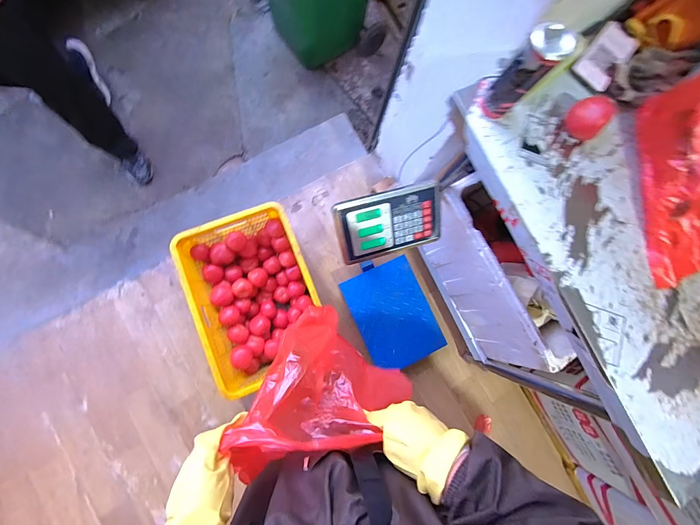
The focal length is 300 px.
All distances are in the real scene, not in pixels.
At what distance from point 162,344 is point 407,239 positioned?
3.194 feet

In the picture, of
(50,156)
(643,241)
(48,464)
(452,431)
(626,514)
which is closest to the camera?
(452,431)

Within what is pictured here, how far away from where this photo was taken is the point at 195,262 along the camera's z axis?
0.957 meters

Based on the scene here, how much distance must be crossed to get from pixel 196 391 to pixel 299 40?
1.597 meters

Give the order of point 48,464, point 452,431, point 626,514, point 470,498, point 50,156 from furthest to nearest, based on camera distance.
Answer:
point 50,156 → point 48,464 → point 626,514 → point 452,431 → point 470,498

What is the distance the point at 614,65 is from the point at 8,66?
158.9 cm

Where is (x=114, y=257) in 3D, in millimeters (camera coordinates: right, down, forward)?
(-1017, -24, 1320)

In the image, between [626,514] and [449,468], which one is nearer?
[449,468]

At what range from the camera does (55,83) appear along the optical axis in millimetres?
1095

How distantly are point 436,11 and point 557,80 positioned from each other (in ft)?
0.933

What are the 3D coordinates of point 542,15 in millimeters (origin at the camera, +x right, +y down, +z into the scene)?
(301, -386, 470)

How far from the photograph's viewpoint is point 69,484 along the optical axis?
1.088 metres

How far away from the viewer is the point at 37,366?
113.6cm

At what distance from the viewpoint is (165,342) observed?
110.1 centimetres

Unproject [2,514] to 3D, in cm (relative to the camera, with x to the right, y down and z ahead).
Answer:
(-124.3, 90.0, 110.0)

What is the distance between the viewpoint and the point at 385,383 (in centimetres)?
57.2

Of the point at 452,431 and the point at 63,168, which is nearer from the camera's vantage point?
the point at 452,431

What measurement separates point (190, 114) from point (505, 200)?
1.582 metres

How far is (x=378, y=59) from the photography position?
157.2 cm

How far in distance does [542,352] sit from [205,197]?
1.349m

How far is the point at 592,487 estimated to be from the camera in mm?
925

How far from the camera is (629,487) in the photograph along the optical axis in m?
0.791

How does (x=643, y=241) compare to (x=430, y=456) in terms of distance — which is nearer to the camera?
(x=430, y=456)
